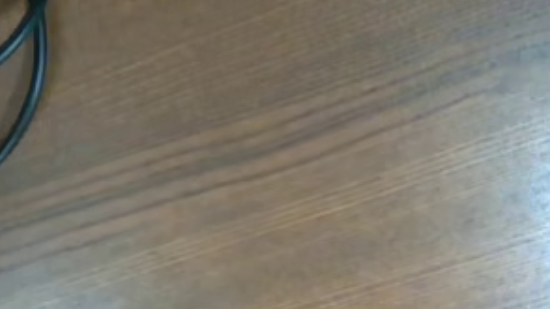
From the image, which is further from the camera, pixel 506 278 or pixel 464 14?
pixel 506 278

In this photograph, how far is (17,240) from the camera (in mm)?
298

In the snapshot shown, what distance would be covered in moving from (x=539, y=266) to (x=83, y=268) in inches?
8.56

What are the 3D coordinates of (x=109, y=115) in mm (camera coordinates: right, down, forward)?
(-75, -18, 271)

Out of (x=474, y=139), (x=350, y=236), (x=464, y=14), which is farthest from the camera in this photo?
(x=350, y=236)

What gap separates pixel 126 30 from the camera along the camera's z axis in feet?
0.841

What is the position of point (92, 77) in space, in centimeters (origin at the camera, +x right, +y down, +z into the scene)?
(-8.1, -3.4, 26.5)

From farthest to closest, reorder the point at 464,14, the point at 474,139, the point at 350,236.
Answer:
the point at 350,236, the point at 474,139, the point at 464,14

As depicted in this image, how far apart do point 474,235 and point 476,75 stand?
76mm

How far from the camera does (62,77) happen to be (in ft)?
0.871

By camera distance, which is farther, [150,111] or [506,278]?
[506,278]

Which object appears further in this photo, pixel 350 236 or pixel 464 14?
pixel 350 236

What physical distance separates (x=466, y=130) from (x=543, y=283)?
3.42 inches

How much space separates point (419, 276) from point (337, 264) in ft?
0.128

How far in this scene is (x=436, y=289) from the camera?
0.298 meters

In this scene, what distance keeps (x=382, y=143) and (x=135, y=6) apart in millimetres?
123

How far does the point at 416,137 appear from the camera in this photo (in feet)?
0.884

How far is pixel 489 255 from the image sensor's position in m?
0.290

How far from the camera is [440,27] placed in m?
0.251

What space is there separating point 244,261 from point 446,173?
0.103 metres

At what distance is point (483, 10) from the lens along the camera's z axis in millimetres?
248

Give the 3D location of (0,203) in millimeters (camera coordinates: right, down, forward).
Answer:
(-132, 23, 291)

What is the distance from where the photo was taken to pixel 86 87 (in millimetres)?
267
